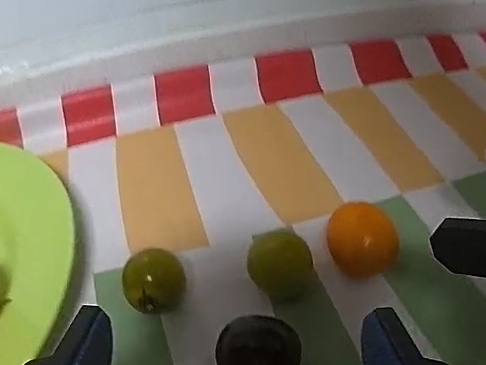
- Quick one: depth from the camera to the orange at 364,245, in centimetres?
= 19.1
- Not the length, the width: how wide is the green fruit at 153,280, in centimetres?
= 2.6
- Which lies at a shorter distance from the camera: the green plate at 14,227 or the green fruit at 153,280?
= green fruit
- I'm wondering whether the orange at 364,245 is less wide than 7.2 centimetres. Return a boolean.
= true
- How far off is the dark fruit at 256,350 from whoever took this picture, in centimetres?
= 15.8
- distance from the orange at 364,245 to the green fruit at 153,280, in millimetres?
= 87
